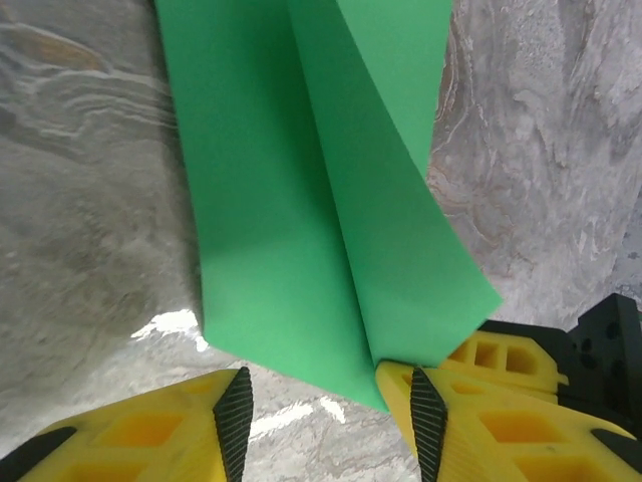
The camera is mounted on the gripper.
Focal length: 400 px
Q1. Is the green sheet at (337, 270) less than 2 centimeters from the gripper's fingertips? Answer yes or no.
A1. no

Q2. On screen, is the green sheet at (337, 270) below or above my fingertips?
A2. above

